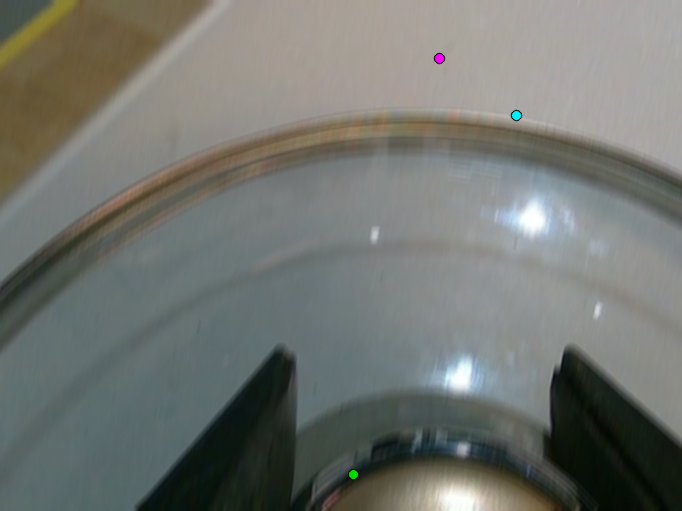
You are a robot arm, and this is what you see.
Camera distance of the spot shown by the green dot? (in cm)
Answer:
7.5
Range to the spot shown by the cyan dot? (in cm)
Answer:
20.3
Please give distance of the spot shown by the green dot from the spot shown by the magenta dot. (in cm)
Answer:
17.8
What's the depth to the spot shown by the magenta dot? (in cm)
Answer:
22.1
